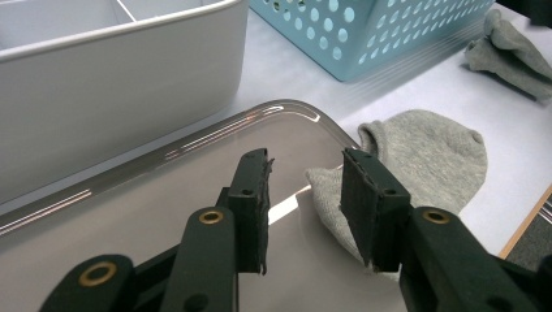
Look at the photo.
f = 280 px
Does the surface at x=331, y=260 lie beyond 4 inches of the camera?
Yes.

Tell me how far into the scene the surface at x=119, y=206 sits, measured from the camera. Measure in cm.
14.5 centimetres.

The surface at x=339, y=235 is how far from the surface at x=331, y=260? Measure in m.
0.018 metres.

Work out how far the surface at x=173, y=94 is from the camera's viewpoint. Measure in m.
0.150 metres.

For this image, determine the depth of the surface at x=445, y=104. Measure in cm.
23.4 centimetres.

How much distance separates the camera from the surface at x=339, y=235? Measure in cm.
13.6 centimetres.

